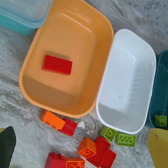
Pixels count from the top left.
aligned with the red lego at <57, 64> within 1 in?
no
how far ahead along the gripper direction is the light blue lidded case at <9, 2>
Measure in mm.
about 178 mm
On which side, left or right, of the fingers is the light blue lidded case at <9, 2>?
left
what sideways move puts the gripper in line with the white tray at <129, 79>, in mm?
151 mm to the right
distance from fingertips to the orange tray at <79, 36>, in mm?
about 328 mm
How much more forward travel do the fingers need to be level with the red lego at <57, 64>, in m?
about 0.246 m
